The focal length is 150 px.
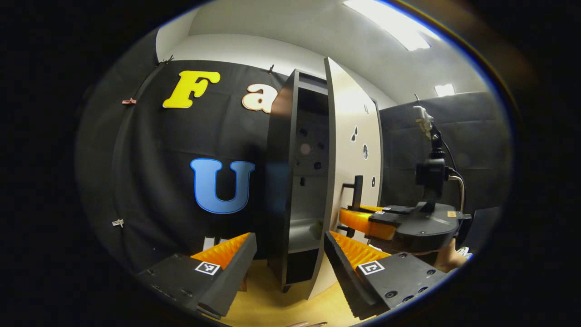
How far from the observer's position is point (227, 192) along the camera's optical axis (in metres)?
0.673

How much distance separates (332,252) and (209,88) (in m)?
0.923

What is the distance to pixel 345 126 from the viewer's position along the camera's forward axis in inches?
10.52

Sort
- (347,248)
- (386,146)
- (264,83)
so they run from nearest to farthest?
(347,248)
(264,83)
(386,146)

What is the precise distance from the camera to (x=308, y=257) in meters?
0.552

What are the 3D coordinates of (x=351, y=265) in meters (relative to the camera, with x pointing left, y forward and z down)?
(-0.044, 0.073, 0.080)

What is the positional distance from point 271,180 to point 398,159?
3.706 feet

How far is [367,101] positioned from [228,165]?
2.272 feet

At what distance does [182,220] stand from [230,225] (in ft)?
0.872

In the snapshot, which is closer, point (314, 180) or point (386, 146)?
point (314, 180)

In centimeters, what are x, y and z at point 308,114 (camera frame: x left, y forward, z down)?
(-10.0, 72.1, -30.8)

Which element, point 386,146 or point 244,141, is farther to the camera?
point 386,146

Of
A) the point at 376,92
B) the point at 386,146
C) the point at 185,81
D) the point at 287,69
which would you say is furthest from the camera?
the point at 376,92

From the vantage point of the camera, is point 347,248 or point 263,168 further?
point 263,168

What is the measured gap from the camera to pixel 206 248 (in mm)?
380

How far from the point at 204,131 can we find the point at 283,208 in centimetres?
58.7

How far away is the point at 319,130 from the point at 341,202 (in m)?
0.575

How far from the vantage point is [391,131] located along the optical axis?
1062mm

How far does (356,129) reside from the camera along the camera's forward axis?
1.005 ft

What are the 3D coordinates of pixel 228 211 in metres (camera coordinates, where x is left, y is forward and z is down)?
(0.312, 0.670, 0.269)

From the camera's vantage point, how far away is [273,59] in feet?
2.735

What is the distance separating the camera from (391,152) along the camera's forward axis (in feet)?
3.487

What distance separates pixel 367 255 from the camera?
8.0cm
